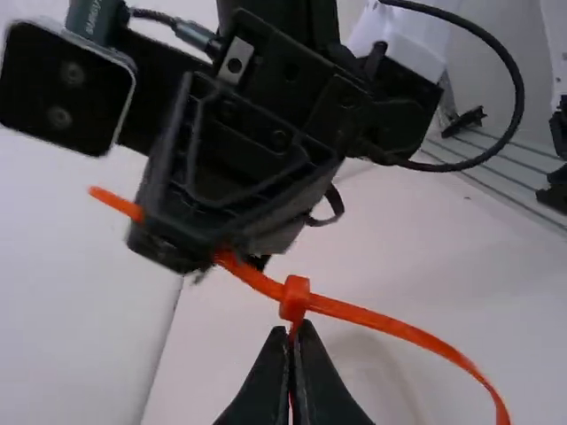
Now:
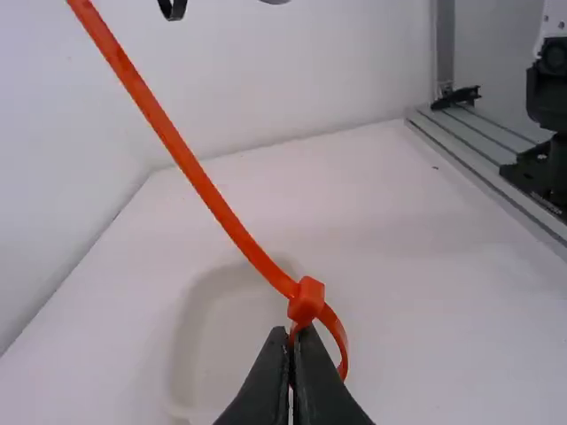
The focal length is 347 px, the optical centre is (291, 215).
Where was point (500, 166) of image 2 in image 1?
[536, 191]
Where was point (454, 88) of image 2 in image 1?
[458, 112]
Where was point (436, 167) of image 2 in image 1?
[468, 197]
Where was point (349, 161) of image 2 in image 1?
[381, 206]
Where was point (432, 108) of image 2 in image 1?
[443, 136]
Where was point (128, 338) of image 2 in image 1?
out of view
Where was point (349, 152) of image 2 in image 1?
[377, 196]
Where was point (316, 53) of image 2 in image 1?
hidden
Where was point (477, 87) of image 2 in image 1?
[481, 107]
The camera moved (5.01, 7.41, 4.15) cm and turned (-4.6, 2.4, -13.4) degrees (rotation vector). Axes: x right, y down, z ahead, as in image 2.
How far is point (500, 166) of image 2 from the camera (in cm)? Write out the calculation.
Same point in image 1: (536, 191)
Lens distortion: small
With the camera's turn undone = (536, 191) rotated by (4.6, -2.4, 13.4) degrees = (518, 219)
Parallax in y = 219 - 166 = 53 px
Pixels from centre = 219 - 215 = 4 px
Depth = (focal length × move down - pixels from centre × move ahead) / parallax = (347 × 7.41 - 4 × 4.15) / 53 = (2571.27 - 16.6) / 53 = 2554.67 / 53 = 48.2 cm
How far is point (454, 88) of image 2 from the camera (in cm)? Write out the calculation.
Same point in image 1: (458, 112)
Lens distortion: small
With the camera's turn undone = (458, 112) rotated by (4.6, -2.4, 13.4) degrees = (466, 124)
Parallax in y = 124 - 88 = 36 px
Pixels from centre = 124 - 215 = -91 px
Depth = (focal length × move down - pixels from centre × move ahead) / parallax = (347 × 7.41 - (-91) × 4.15) / 36 = (2571.27 - (-377.65)) / 36 = 2948.92 / 36 = 81.9 cm
